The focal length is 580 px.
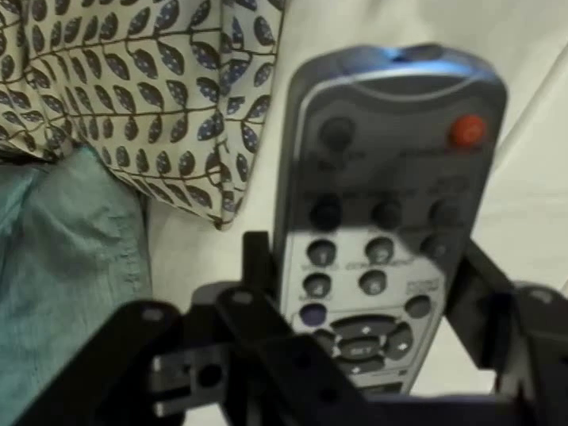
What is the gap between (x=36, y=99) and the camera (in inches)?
17.13

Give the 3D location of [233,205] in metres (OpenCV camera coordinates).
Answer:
(-0.032, -0.005, 0.363)

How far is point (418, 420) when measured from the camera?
9.3 cm

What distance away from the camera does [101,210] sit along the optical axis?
1.436 ft

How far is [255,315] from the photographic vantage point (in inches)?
4.65

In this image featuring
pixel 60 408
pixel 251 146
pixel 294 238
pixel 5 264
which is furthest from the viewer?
pixel 5 264

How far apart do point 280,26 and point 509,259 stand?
20.7 cm

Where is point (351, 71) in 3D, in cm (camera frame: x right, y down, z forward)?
(1.4, -2.9, 12.0)

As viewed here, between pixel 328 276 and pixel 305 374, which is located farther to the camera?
pixel 328 276

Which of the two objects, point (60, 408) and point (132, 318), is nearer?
point (60, 408)

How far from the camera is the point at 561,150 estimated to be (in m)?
0.348

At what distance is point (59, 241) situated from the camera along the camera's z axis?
1.462 ft

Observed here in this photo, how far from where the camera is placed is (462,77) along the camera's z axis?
0.401 feet

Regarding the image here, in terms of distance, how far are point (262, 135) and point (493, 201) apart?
14.6 centimetres

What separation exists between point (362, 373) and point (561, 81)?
234 millimetres

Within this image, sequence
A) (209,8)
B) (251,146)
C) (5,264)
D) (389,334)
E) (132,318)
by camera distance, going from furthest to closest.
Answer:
1. (5,264)
2. (251,146)
3. (209,8)
4. (389,334)
5. (132,318)

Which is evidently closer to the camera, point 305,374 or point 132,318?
point 305,374

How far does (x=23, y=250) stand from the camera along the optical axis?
1.488 feet

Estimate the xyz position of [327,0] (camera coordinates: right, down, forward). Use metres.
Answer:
(0.024, -0.123, 0.336)

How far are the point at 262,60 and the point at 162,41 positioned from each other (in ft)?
0.199

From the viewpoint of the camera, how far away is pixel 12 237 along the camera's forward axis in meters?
0.461

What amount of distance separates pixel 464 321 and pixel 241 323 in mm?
65

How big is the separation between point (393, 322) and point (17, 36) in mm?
373
